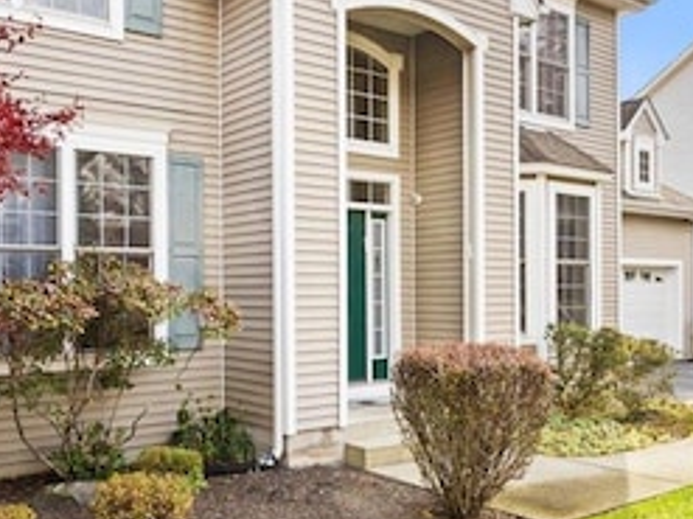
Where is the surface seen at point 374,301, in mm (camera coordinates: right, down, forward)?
(346, 523, 9433)

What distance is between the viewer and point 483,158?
344 inches

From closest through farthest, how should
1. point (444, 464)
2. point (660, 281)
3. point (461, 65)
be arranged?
point (444, 464) → point (461, 65) → point (660, 281)

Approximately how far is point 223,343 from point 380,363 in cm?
218

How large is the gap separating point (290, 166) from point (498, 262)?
2.78m

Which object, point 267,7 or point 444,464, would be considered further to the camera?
point 267,7

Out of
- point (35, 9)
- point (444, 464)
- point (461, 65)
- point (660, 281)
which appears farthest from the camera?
point (660, 281)

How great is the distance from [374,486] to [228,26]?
4770mm

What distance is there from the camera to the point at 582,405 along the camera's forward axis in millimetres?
9458

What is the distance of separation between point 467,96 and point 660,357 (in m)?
3.94

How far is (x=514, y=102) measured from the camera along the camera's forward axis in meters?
9.05

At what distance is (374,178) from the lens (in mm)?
9405

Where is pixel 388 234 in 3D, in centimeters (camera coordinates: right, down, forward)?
(52, -29, 954)

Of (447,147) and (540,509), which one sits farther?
(447,147)

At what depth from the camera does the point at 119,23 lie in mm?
7581

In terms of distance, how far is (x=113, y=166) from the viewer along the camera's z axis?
757cm

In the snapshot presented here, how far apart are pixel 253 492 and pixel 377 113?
5.08m

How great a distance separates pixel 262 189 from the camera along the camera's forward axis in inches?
297

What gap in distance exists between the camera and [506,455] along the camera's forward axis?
542 cm

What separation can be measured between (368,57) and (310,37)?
7.39 ft

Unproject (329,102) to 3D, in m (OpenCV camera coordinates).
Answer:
(-0.15, -1.48, 7.60)

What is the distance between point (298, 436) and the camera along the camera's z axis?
731cm
